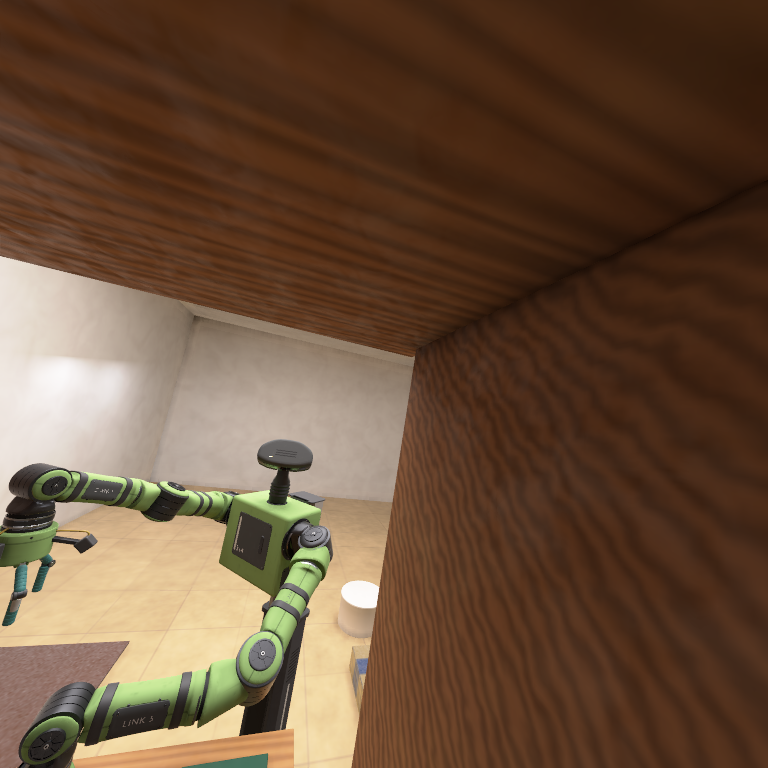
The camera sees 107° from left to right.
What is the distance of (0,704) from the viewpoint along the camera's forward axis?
1.35m

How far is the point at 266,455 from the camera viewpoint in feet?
3.04

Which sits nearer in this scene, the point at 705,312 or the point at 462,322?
the point at 705,312

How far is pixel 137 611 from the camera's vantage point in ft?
6.72

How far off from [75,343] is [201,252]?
364.6cm

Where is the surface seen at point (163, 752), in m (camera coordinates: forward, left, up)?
(0.645, 0.502, -0.839)

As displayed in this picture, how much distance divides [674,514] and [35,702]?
266.9cm

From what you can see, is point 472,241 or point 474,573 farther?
point 474,573

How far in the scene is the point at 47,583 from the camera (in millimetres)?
2171

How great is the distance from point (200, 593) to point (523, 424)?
124.33 inches

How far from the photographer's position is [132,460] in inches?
162.99

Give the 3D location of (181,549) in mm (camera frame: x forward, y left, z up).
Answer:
(2939, 2099, -1715)

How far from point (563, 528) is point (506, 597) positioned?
79 mm

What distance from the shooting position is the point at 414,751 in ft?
0.93

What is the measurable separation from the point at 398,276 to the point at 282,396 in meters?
5.69

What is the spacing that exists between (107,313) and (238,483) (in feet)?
11.18

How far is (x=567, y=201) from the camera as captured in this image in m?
0.16

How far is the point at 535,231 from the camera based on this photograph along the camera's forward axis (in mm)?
182

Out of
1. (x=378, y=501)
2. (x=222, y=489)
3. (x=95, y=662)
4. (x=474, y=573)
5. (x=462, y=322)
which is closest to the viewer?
(x=474, y=573)

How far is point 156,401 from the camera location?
4486mm

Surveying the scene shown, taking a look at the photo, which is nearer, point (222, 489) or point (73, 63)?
point (73, 63)

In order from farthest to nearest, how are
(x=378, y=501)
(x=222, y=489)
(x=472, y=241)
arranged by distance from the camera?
(x=378, y=501) > (x=222, y=489) > (x=472, y=241)

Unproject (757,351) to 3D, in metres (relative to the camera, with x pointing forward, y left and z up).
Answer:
(0.121, -0.160, 0.014)
